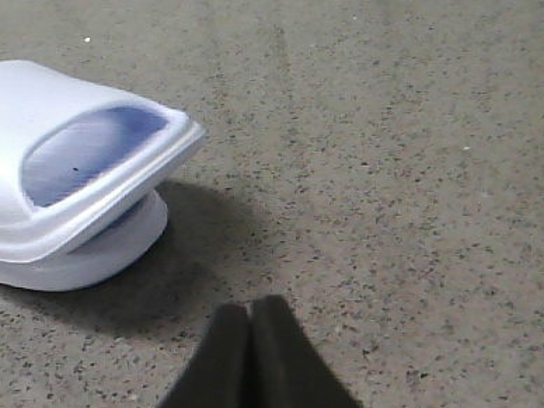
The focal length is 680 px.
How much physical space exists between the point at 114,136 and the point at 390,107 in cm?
17.9

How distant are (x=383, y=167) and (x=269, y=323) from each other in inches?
10.27

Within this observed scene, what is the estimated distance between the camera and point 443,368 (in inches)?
9.93

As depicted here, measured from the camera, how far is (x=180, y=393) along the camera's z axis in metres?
0.085

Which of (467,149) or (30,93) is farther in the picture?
(467,149)

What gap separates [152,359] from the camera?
27.9 centimetres

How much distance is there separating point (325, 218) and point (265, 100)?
0.131 m

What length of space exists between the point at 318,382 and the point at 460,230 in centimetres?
23.4

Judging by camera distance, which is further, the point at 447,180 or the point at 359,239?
the point at 447,180

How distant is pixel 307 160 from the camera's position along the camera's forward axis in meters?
0.372

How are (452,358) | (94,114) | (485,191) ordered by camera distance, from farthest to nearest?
(485,191), (94,114), (452,358)

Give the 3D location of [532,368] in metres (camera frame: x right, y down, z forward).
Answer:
(0.090, 0.056, 0.246)

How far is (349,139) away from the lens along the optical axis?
0.382 metres

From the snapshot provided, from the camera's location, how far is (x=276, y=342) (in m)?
0.097

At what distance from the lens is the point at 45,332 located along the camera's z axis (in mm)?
301

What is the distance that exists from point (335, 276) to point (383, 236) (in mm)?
32

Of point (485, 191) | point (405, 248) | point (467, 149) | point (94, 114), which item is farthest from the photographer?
point (467, 149)

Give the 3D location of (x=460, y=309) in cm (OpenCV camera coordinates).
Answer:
(7.3, 4.0, 27.2)

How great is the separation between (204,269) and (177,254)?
0.065 feet

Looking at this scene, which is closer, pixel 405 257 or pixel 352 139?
pixel 405 257

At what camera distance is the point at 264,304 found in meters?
0.111

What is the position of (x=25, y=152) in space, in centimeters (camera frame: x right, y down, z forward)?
(-9.2, -1.9, 25.4)

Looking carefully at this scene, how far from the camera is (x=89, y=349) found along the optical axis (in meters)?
0.289
